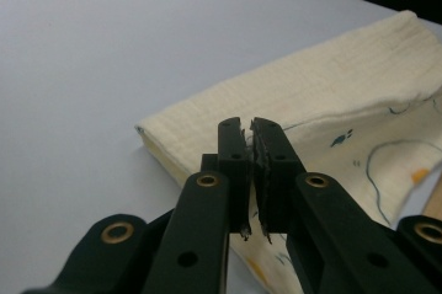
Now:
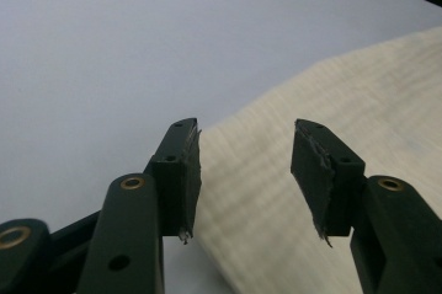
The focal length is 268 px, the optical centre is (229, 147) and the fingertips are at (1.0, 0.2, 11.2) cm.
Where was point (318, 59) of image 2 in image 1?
[282, 55]
